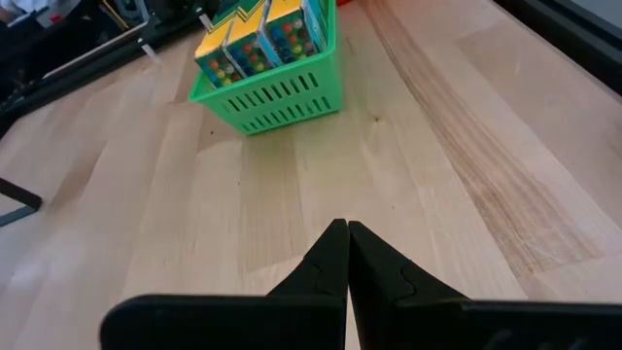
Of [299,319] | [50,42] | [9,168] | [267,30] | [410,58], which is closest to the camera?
[299,319]

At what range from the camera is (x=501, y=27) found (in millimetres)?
234

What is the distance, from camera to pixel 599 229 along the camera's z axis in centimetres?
13.5

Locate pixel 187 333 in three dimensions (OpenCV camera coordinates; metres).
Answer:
(-0.015, 0.018, 0.036)

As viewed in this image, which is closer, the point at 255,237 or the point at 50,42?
the point at 255,237

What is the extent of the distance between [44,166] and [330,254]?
17.79 inches

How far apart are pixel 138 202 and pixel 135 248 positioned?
4.8 centimetres

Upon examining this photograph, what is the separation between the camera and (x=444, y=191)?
6.76 inches

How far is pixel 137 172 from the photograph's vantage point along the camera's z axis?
11.63 inches

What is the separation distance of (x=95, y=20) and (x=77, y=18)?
11.6 cm

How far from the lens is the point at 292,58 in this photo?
0.730 ft

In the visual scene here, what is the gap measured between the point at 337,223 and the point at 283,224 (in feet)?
0.32

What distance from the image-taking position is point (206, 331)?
3.6cm

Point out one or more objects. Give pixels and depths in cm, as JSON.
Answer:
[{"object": "green tray", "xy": [273, 88], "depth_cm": 22.3}]

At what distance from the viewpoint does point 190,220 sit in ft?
0.76

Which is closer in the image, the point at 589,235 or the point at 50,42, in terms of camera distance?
the point at 589,235

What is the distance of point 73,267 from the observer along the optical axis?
246mm

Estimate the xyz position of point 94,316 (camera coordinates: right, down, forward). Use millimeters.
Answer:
(-146, 92, 208)
